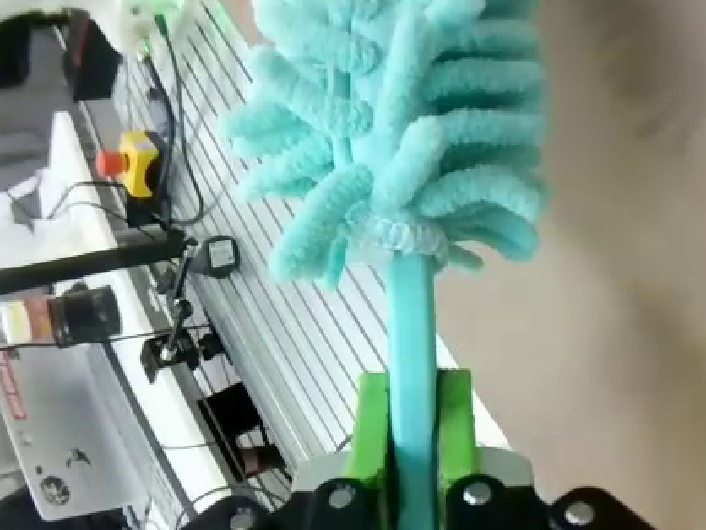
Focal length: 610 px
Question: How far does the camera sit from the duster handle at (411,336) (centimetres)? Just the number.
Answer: 12.2

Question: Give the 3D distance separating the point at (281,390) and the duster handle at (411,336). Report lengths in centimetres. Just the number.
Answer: 65.5

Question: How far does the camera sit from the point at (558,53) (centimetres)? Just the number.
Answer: 22.8

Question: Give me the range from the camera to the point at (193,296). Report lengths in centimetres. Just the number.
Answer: 88.8

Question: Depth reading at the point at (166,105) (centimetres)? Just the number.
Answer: 84.9

